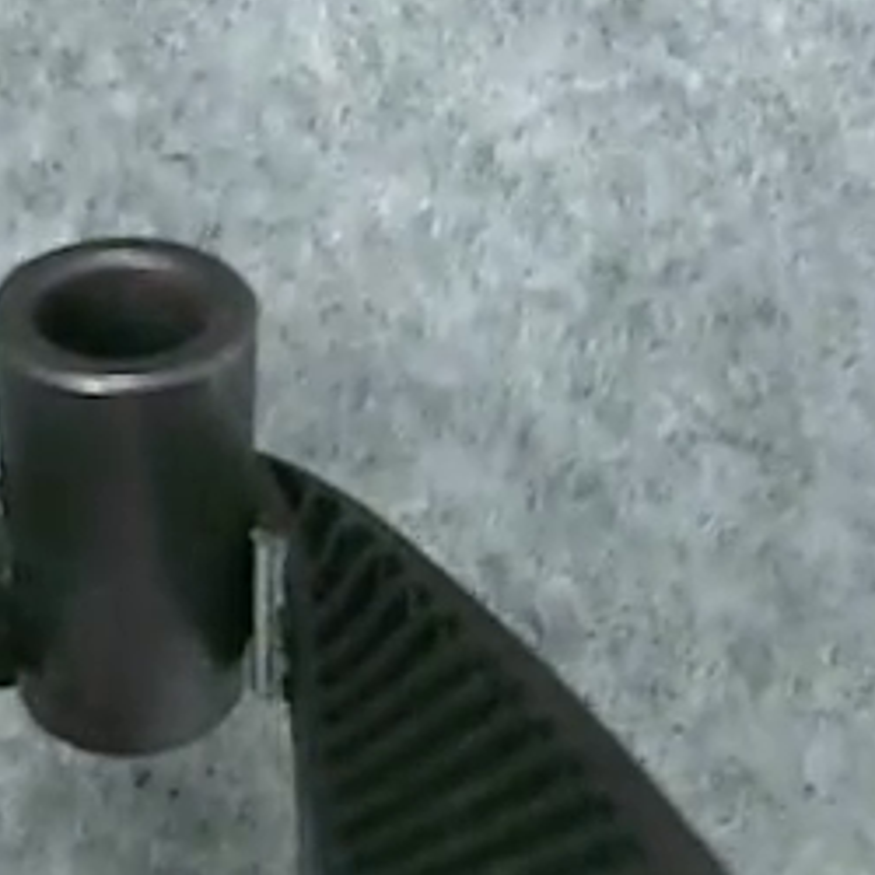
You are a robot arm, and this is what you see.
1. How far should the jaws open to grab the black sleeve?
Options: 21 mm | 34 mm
21 mm
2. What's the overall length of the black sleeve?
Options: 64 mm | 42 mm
42 mm
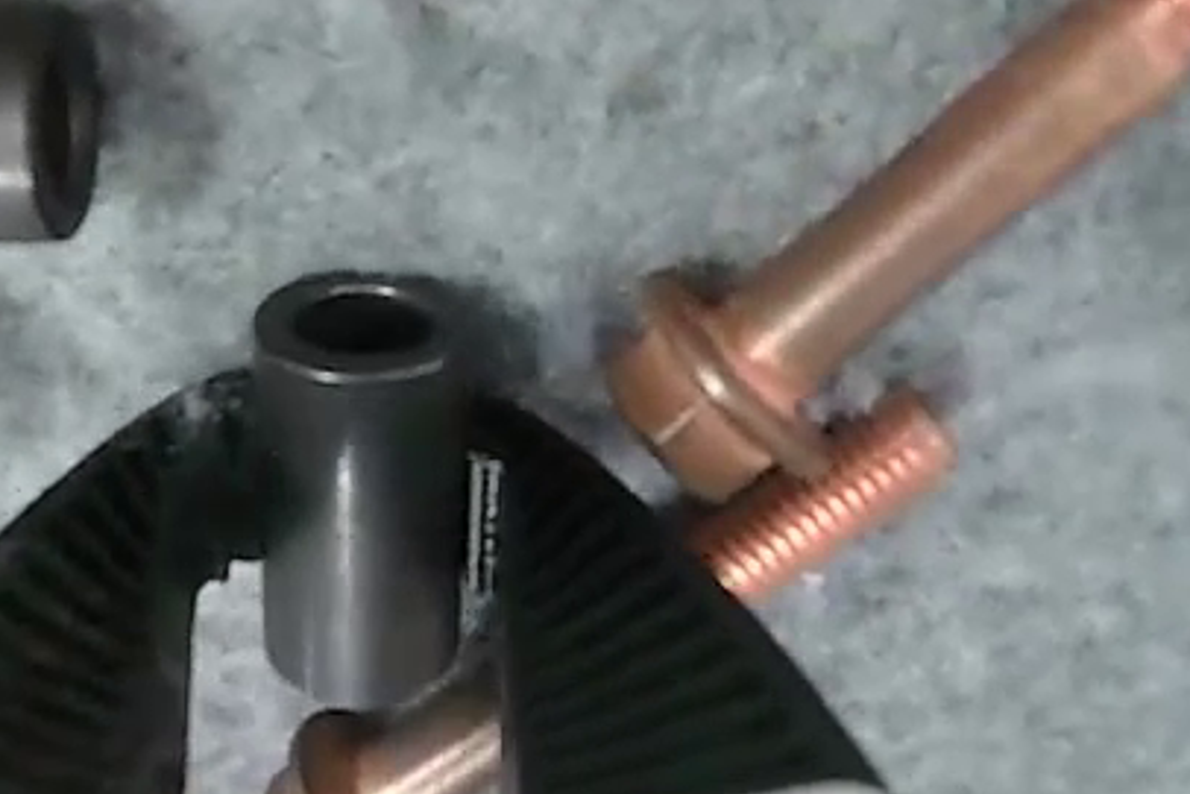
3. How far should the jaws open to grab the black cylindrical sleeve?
15 mm
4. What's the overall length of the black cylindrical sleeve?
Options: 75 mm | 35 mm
35 mm
